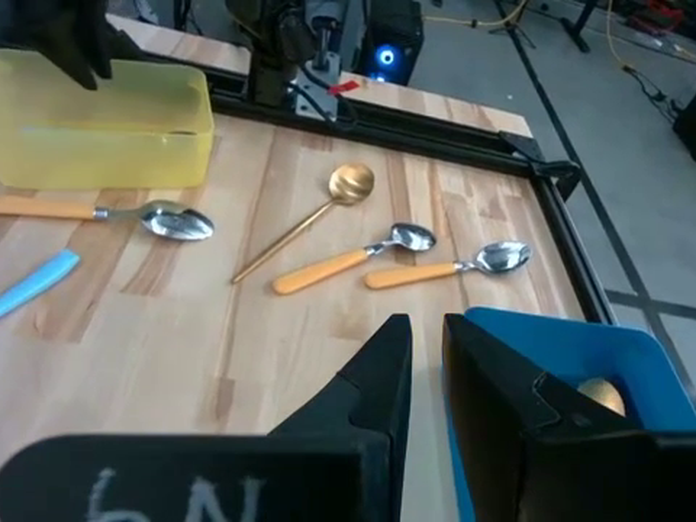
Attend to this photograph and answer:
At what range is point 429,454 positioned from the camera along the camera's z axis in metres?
0.346

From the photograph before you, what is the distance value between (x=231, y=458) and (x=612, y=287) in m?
2.115

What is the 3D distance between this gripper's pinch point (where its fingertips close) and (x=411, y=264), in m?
0.370

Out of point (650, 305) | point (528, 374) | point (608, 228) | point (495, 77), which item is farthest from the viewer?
point (495, 77)

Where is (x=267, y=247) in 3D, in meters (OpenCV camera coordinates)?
(-0.074, -0.013, 0.451)

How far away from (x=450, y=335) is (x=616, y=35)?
5157 millimetres

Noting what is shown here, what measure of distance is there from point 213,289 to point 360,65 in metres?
1.748

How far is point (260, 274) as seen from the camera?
428 mm

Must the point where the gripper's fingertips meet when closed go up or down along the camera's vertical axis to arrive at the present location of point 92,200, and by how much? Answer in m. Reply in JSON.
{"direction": "up", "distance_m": 0.072}

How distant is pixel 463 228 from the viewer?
534 millimetres

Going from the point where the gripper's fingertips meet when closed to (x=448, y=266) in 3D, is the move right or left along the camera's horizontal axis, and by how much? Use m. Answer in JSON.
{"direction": "right", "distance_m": 0.082}

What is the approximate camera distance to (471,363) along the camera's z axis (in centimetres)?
8.5

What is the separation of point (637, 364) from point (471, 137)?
1.263 ft

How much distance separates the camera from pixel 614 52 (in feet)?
12.950

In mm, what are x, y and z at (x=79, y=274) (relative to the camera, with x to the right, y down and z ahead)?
(-210, 11, 391)

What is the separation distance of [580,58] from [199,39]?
12.778 feet

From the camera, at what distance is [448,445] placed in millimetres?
353

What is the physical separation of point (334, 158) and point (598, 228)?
195.4 centimetres

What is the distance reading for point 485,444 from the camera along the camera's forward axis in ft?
0.261

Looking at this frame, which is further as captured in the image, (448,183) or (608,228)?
(608,228)

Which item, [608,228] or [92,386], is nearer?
[92,386]

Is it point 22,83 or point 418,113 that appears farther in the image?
point 418,113

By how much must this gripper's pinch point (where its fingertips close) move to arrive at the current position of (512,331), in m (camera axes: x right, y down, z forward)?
(0.115, 0.040, 0.273)

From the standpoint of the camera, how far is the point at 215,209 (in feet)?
1.548

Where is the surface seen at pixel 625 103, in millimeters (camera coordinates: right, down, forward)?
(2020, -1147, 3241)

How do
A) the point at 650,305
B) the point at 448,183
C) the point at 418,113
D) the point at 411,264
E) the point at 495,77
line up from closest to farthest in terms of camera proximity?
the point at 411,264
the point at 448,183
the point at 418,113
the point at 650,305
the point at 495,77

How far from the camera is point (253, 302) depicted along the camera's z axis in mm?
407
